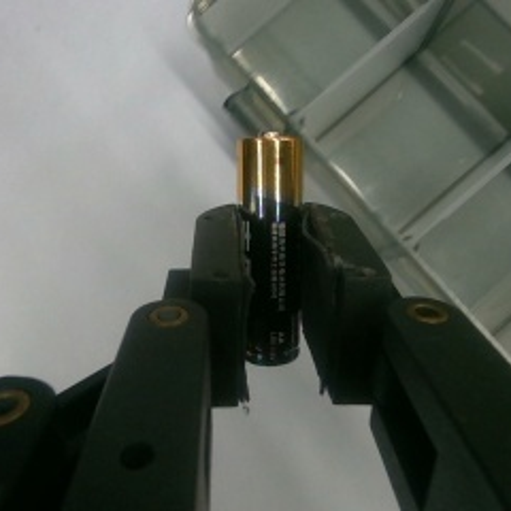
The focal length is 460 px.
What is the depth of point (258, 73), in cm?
17.9
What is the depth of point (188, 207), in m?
0.179
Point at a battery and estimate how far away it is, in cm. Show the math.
Position in the image: (269, 184)
Edge pixels: (270, 133), (270, 365)
Size in pixels = 365 - 133 = 232 px
True size ≈ 5.0 cm
Distance = focal length * true size / size in pixels = 460 * 5.0 / 232 = 9.9 cm
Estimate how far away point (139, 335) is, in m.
0.069
